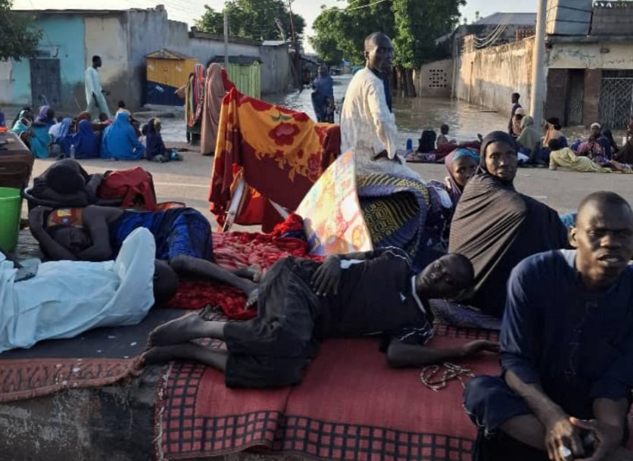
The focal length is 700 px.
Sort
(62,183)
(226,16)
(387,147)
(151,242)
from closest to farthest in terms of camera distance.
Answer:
(151,242) → (62,183) → (387,147) → (226,16)

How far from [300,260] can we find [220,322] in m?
0.50

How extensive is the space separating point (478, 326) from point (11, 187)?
388cm

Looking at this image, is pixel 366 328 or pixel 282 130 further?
pixel 282 130

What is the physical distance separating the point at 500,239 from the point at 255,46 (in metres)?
33.1

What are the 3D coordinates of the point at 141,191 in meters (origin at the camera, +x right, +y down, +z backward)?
(-1.29, -0.29, -5.18)

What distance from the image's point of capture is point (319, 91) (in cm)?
1222

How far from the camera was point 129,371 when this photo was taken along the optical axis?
3.07m

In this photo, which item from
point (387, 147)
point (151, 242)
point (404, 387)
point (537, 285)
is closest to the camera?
point (537, 285)

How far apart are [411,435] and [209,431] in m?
0.82

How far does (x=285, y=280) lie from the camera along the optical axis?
3.17 m

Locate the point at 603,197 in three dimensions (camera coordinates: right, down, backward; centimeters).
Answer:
(94, -11, -229)

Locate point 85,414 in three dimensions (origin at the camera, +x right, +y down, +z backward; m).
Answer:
(-1.03, 0.82, -3.14)

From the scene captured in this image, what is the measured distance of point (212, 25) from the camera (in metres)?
50.9

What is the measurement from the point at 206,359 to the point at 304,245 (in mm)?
2166

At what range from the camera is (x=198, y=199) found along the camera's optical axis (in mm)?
8721

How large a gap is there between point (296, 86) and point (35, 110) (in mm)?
23345

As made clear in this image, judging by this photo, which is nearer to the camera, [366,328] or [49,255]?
[366,328]

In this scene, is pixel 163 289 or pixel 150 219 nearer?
pixel 163 289

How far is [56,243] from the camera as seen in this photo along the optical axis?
4234mm

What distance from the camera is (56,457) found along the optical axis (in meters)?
3.19

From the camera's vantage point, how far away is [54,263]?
12.0ft

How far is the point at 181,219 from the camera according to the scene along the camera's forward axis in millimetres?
4596
